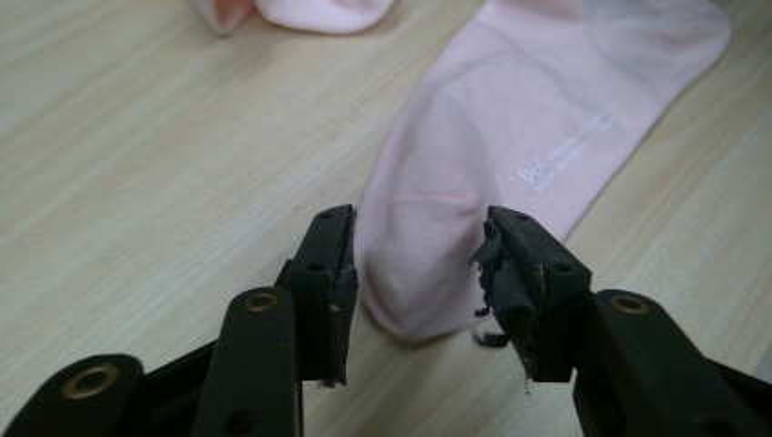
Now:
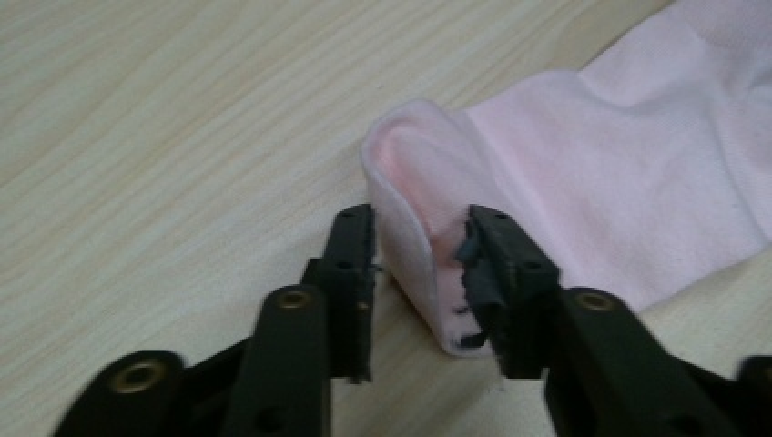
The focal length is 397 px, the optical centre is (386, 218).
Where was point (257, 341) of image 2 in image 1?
on the gripper
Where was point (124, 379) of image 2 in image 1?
on the gripper
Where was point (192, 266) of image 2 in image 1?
out of view
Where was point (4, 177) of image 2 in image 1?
out of view
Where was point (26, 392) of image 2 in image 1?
out of view
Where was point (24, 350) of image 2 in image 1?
out of view
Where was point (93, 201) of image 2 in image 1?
out of view
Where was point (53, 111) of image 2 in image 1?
out of view
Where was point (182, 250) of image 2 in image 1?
out of view
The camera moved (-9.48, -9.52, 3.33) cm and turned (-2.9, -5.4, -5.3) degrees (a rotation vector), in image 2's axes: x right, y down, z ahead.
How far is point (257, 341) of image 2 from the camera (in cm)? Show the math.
In image 1: it moves with the camera, so can't triangulate
Depth ~ 6.1 cm
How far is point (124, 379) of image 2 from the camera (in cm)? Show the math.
In image 1: it moves with the camera, so can't triangulate
Depth ~ 5.7 cm
